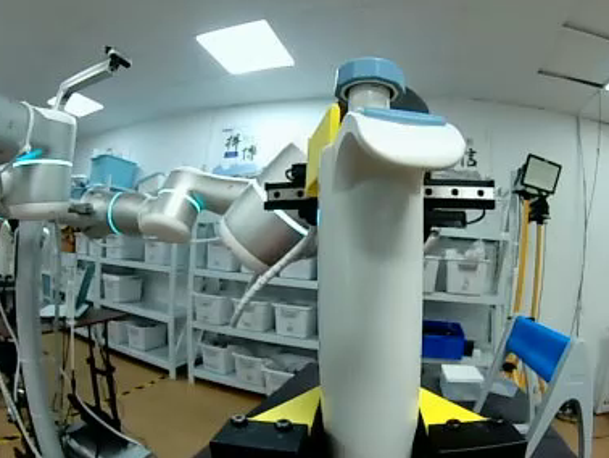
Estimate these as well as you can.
Prompt: What's the depth to the point at 221,162 (meters)? Number only.
Response: 3.31

Prompt: Could you tell me how far apart the point at 261,7 and the point at 490,124 really are (meters)? Number only.
Response: 2.06

Prompt: Depth of the point at 203,315 from the viewer (meters)? Number only.
Response: 2.57

